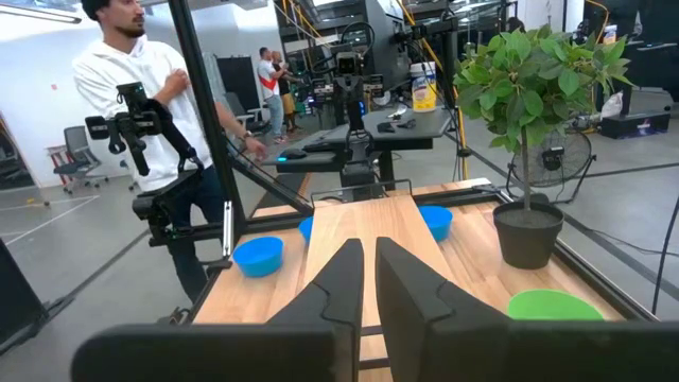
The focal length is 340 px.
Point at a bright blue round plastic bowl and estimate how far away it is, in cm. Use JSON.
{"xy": [267, 260], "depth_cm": 75.1}
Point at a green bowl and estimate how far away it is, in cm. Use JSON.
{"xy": [538, 304], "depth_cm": 52.8}
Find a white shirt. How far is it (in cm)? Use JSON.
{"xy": [121, 65], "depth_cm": 120.3}
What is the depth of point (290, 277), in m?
0.747
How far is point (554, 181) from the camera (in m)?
2.688
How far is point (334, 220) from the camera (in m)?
0.635
